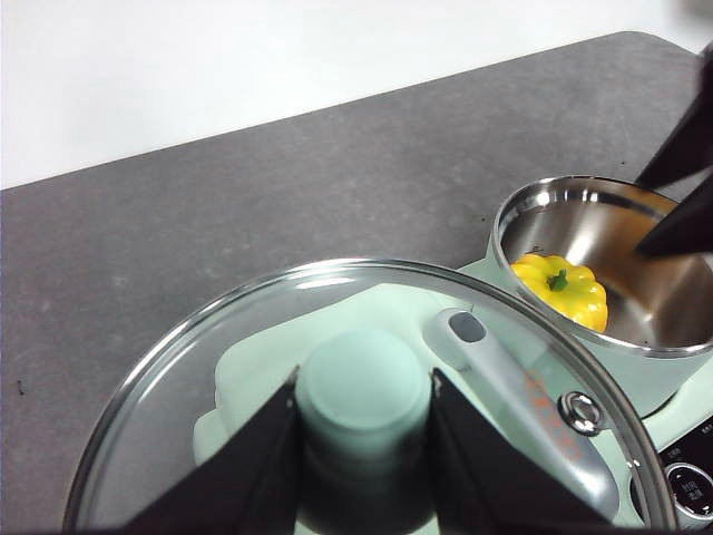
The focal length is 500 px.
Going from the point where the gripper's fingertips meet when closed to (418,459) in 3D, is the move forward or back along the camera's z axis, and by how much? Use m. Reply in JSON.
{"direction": "back", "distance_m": 0.020}

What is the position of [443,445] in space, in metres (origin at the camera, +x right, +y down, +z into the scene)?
(0.014, 0.031, 0.089)

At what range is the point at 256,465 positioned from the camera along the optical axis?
8.1 centimetres

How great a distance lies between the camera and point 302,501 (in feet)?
0.353

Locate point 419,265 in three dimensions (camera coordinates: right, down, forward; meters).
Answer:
(0.020, -0.001, 0.189)

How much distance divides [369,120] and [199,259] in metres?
0.317

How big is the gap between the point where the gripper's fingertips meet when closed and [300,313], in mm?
62

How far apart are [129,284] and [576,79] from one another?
70.3 cm

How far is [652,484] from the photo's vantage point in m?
0.133

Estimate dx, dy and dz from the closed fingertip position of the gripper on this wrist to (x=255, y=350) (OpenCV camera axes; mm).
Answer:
(-38, -2, 48)

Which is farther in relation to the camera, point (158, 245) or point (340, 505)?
point (158, 245)

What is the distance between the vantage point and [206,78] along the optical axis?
23.40 inches

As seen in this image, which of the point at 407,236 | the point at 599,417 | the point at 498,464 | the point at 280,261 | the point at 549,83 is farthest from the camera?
the point at 549,83

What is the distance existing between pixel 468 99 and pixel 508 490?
0.731 m

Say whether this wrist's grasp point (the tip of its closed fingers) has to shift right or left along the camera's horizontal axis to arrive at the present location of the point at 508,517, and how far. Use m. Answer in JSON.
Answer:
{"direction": "right", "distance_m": 0.018}

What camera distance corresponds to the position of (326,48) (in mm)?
647

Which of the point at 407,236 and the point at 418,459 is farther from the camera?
the point at 407,236

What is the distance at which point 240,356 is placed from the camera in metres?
0.169

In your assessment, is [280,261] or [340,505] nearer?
[340,505]

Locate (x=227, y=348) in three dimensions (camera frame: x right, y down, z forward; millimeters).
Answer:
(-46, 27, 169)

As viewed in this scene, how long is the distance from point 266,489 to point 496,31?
0.828 metres

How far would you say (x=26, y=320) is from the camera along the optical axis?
1.448ft

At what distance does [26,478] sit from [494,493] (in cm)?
39.3

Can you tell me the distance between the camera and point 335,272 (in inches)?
7.36

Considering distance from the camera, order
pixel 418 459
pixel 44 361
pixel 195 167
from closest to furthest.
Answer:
pixel 418 459, pixel 44 361, pixel 195 167

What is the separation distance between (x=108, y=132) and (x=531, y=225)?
479 millimetres

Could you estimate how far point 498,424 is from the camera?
0.588 ft
